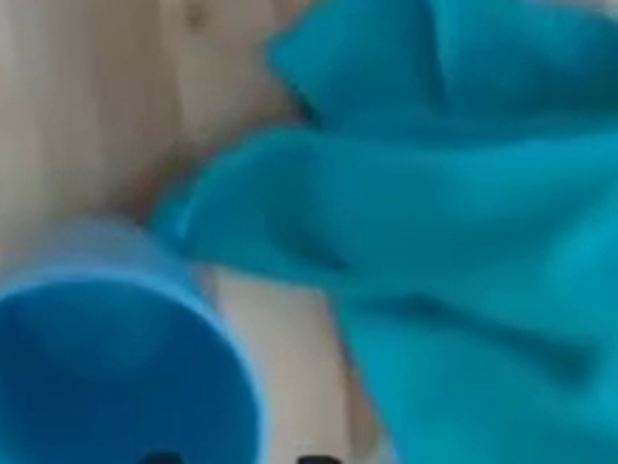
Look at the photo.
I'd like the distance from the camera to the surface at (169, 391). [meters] 0.281 m
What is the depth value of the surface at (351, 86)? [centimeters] 28.5 cm
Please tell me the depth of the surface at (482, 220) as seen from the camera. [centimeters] 26.1 cm
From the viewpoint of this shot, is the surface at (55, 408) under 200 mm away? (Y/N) N
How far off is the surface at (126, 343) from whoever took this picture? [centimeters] 29.4 cm
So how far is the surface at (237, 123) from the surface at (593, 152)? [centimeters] 10.1 cm
